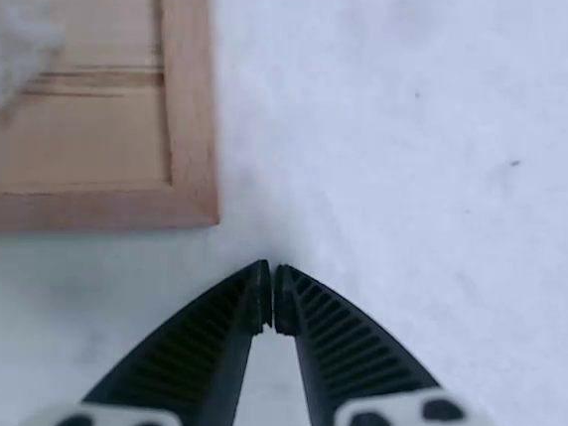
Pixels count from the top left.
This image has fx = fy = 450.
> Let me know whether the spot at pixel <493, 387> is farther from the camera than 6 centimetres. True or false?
True.
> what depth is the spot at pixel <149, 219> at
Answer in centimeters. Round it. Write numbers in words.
Eleven centimetres.
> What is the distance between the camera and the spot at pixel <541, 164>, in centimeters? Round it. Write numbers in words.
Twelve centimetres.
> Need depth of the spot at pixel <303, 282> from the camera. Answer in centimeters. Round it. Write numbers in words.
Twelve centimetres.
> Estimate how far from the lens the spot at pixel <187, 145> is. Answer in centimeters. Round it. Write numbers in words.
Ten centimetres.
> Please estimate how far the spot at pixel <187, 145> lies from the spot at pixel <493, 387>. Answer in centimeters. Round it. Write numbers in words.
Twelve centimetres.
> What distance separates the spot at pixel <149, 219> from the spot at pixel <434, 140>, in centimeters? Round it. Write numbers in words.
Seven centimetres.
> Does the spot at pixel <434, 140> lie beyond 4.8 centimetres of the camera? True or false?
True.
